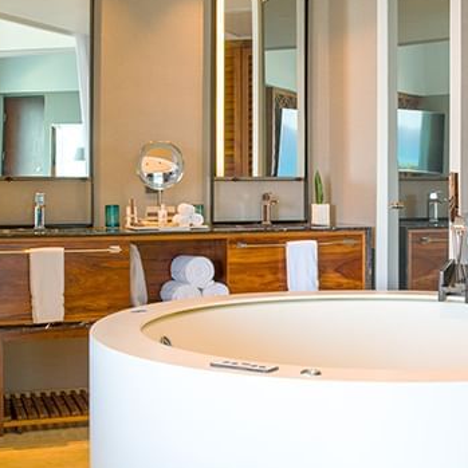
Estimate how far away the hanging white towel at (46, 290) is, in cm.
398.2
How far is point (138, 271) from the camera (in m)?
4.281
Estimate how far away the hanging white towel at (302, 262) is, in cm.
448.4
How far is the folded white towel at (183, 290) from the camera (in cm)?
442.4
